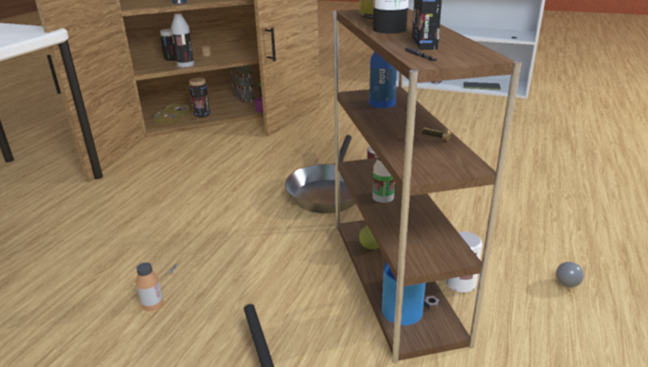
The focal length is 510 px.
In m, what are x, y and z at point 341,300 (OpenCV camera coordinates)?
(0.039, 0.254, 1.110)

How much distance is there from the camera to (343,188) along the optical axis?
1.53 metres

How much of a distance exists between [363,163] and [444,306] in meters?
0.39

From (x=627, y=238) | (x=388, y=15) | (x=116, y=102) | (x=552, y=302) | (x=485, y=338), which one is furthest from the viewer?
(x=116, y=102)

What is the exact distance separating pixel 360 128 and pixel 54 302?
76.7 cm

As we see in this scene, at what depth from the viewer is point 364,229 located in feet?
4.02

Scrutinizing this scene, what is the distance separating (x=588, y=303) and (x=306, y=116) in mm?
1277

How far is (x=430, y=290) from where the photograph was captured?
1.10 metres

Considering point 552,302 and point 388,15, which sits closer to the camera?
point 388,15

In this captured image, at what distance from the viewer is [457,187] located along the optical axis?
0.80 metres

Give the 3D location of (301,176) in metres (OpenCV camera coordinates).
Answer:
(-0.069, -0.020, 1.557)

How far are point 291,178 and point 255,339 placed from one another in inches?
25.97

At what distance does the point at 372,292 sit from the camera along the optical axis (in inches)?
43.48

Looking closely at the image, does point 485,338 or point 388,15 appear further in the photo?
point 485,338

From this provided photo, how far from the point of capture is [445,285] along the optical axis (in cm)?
114.6

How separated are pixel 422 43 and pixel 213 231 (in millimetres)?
799

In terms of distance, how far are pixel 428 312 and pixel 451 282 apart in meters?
0.11

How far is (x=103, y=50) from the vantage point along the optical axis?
1.63 m

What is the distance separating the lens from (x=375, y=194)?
1.09 meters

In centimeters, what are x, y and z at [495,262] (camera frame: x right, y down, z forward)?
(40.7, 18.7, 121.3)

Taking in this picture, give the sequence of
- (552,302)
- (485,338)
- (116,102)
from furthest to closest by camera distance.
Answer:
1. (116,102)
2. (552,302)
3. (485,338)

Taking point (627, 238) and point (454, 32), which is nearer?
point (454, 32)

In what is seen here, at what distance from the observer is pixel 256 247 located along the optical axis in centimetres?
128.7
